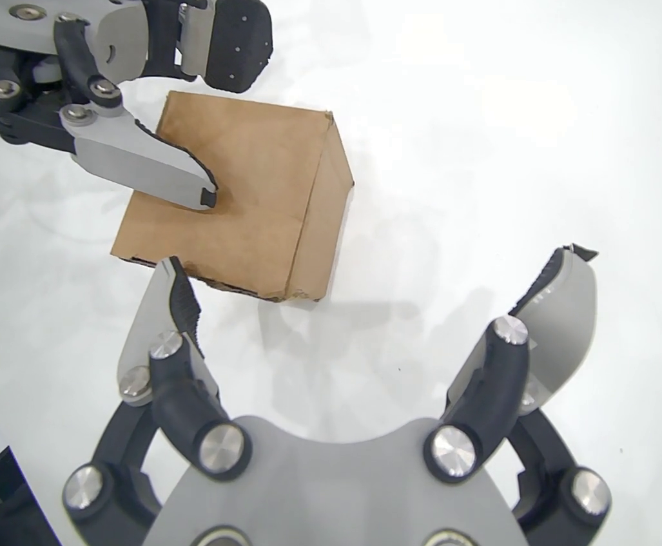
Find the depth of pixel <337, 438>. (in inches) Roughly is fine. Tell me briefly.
Pixel <337, 438> is at a depth of 8 in.
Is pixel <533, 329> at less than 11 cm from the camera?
Yes.
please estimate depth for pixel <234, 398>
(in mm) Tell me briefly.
From the viewpoint of this photo, pixel <234, 398> is 219 mm away.
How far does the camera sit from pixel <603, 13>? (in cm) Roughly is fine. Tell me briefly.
Pixel <603, 13> appears at a camera distance of 18 cm.
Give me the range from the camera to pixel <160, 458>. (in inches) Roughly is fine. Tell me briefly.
Relative to the camera, pixel <160, 458> sits at a depth of 9 in.
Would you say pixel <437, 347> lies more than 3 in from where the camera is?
Yes.
